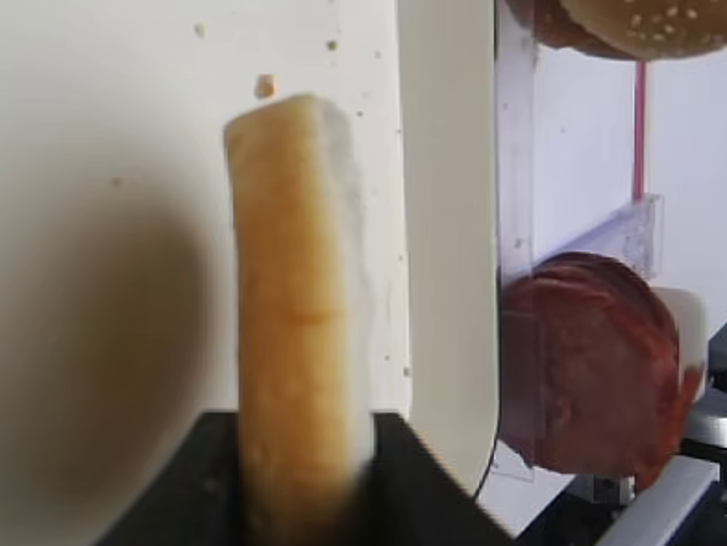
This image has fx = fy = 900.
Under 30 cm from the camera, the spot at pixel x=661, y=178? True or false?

False

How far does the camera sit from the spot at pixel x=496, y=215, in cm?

Depth: 24.9 cm.

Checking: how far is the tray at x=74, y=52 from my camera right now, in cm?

The depth is 15.9 cm.

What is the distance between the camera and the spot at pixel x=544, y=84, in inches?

12.6 in, roughly.

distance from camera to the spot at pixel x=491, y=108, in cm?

Around 24.0 cm.

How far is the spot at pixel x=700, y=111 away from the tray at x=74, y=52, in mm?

378 mm or so.

